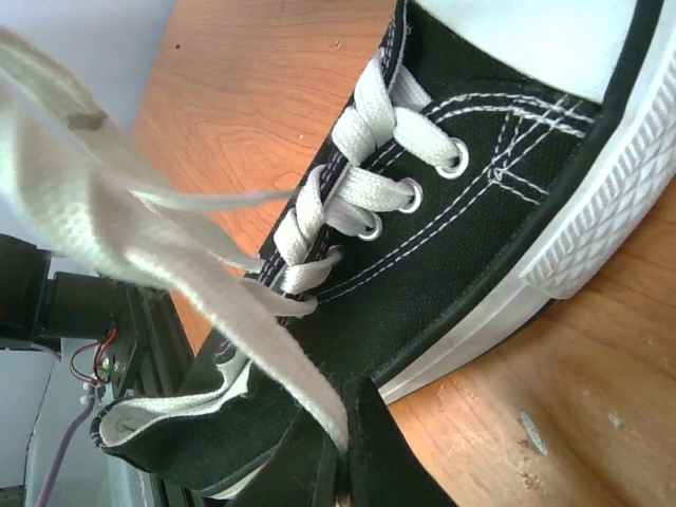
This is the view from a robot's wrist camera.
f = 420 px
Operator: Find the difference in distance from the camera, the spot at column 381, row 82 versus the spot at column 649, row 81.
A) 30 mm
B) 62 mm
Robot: A) 30 mm
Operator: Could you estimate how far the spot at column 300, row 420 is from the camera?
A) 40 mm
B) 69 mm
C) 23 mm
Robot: B) 69 mm
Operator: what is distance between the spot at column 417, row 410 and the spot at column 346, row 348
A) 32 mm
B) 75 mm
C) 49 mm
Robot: A) 32 mm
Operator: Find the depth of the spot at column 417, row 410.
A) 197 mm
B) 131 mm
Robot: B) 131 mm
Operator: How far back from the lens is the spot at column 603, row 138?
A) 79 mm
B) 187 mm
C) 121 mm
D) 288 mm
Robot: A) 79 mm
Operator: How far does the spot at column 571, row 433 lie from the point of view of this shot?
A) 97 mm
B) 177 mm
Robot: A) 97 mm
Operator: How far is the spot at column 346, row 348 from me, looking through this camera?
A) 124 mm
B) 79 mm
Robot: A) 124 mm
